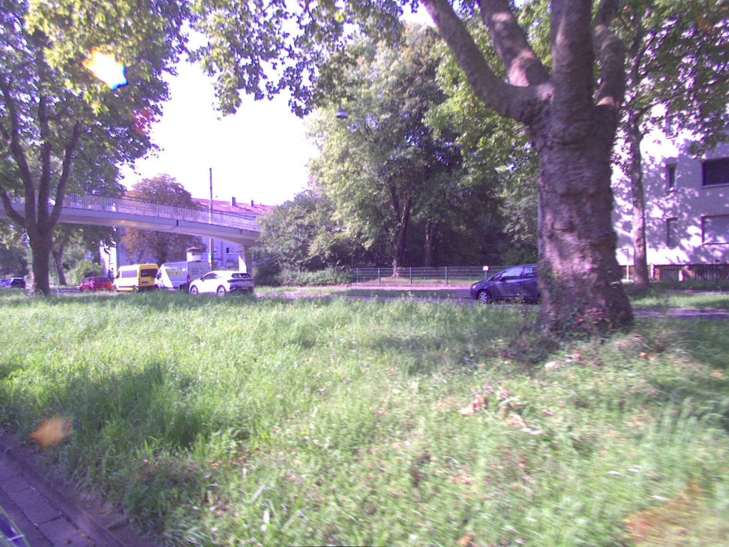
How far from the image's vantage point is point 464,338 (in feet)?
20.5

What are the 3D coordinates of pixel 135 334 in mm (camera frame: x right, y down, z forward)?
(-3920, 1018, 7571)

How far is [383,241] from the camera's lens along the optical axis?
103 ft

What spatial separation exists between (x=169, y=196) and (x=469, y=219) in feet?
119

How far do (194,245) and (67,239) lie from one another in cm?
1744

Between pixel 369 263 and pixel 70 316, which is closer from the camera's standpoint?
pixel 70 316

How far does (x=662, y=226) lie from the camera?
25007mm

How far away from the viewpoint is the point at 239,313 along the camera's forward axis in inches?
420

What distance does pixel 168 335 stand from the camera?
23.0 ft

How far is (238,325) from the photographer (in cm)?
837

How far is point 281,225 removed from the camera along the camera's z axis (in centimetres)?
3791

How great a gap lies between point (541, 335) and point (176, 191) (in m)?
56.1

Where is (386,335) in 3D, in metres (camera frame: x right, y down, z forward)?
(0.30, 0.87, 6.57)

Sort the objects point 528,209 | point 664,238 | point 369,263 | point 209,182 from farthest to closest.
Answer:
point 528,209 → point 209,182 → point 369,263 → point 664,238

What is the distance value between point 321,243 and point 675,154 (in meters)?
21.5

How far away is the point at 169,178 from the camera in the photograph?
5366cm

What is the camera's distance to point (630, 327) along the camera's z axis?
4.84 metres

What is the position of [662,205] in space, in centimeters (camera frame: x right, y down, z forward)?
(1576, -352, 2503)

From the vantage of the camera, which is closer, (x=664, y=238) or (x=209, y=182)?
(x=664, y=238)

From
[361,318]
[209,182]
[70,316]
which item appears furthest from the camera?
[209,182]

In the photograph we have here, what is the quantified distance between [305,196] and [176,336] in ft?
106

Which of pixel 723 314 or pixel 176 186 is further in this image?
pixel 176 186

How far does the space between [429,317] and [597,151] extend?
3.90 metres
